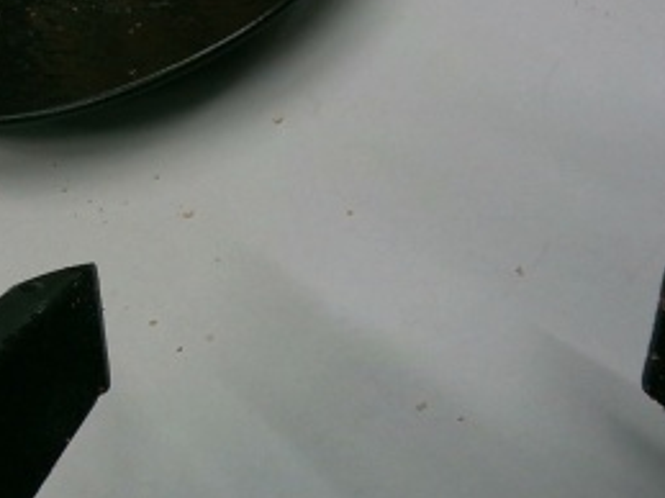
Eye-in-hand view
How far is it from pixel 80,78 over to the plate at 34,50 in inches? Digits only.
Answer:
1.5
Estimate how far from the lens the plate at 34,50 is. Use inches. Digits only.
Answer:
7.4
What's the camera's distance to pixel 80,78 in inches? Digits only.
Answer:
6.5
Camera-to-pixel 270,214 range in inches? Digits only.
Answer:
5.9
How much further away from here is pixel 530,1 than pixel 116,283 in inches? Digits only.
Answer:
1.2
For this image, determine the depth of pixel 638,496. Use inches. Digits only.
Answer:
4.0
